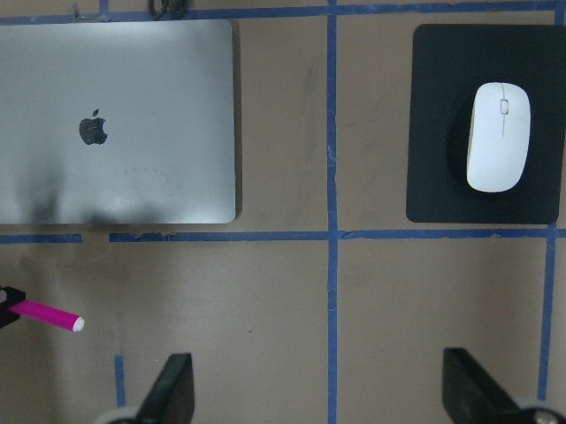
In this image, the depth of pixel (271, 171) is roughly 445 millimetres.
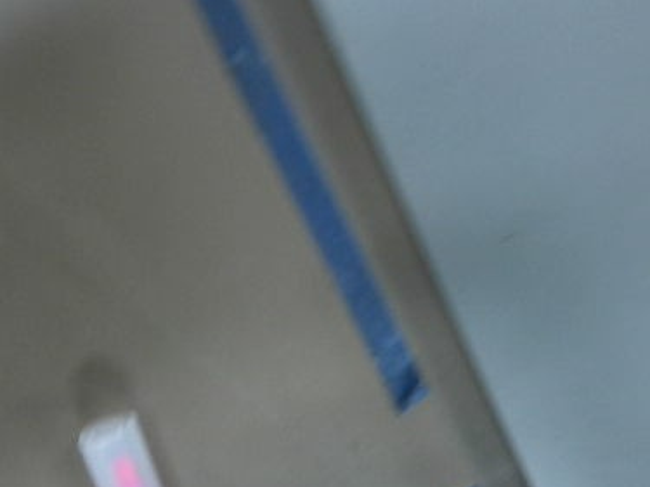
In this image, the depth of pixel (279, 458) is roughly 220 millimetres.
